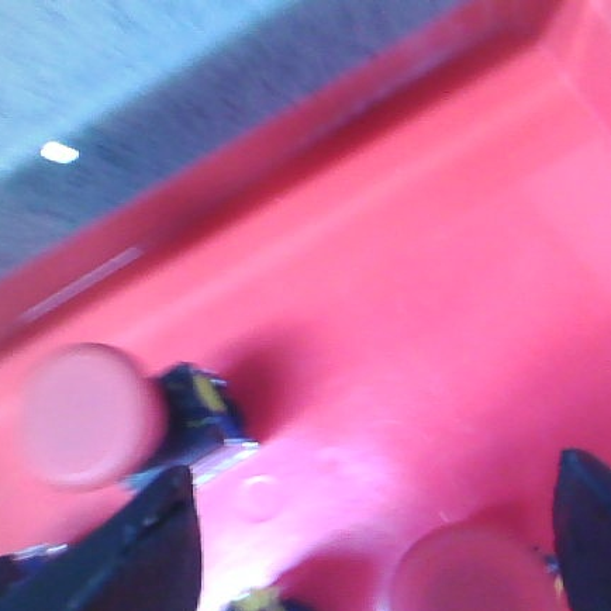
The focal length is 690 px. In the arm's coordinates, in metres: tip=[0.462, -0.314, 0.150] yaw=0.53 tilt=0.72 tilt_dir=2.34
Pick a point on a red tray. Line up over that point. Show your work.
Red tray: at (487, 255)
Where the gripper would land: (421, 521)
Error right in the image ≈ 0.019 m
Error up in the image ≈ 0.092 m
Image right, in the arm's axes = (cos(yaw), sin(yaw)) = (cos(0.53), sin(0.53)) = (0.863, 0.506)
Image up, in the arm's axes = (-sin(yaw), cos(yaw)) = (-0.506, 0.863)
Move = error right * image right + error up * image up = 0.019 * (0.863, 0.506) + 0.092 * (-0.506, 0.863) = (-0.030, 0.089) m
Goal = tip + move = (0.462, -0.314) + (-0.030, 0.089) = (0.432, -0.225) m
Length of the move = sqrt((-0.030)^2 + 0.089^2) = 0.094 m
Lined up before the move (within 0.02 m)? 0.094 >= 0.02, so no
